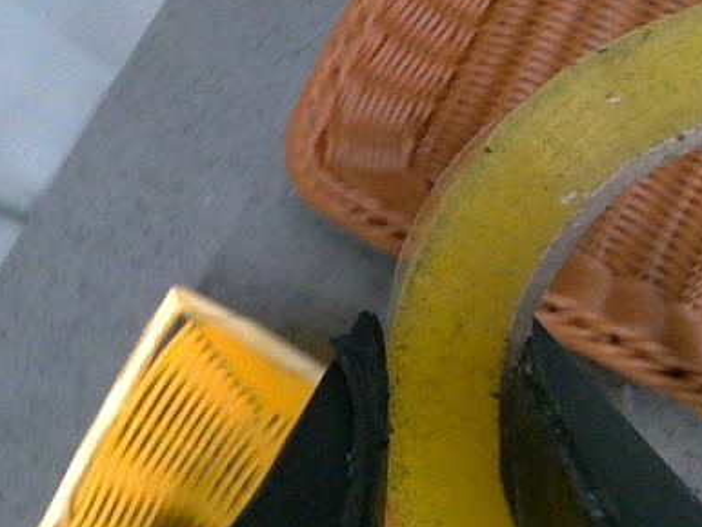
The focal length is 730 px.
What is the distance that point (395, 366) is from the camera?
9.2cm

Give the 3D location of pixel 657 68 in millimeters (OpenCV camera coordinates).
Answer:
(38, -24, 87)

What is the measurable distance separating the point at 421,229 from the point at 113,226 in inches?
13.03

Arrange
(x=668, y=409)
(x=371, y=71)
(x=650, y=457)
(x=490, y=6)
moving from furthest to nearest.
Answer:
(x=490, y=6) → (x=371, y=71) → (x=668, y=409) → (x=650, y=457)

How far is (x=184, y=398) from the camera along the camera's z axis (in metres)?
0.316

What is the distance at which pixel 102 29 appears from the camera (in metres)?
0.397

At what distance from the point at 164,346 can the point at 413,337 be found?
229 millimetres

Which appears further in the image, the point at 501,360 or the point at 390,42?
the point at 390,42

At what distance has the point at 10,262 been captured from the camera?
0.413 meters

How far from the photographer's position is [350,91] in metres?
0.308

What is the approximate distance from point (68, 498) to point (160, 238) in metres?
0.138

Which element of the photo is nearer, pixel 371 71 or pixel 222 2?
pixel 371 71

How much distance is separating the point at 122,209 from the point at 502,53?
8.54 inches

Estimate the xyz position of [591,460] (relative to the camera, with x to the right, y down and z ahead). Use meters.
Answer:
(0.024, 0.019, 0.072)

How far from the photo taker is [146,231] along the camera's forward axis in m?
0.389

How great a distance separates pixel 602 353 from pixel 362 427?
0.608 ft

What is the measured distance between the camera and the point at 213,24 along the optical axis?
15.95 inches

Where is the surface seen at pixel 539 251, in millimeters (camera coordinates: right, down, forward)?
(24, -2, 90)

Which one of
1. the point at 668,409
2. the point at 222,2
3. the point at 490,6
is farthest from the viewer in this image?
the point at 222,2

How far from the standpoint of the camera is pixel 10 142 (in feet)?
1.274

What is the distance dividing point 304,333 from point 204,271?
6.5 cm

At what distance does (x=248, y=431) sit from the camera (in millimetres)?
336

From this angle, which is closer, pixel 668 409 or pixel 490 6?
pixel 668 409
